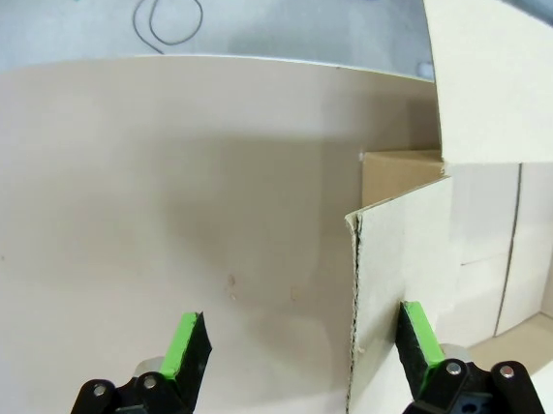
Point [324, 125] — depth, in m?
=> 0.270m
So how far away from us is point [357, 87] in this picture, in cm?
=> 27.2cm
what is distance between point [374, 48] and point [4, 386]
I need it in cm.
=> 137.5cm
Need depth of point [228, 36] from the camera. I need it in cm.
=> 104.3cm
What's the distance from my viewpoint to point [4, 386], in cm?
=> 23.3cm
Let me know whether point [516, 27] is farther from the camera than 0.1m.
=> yes
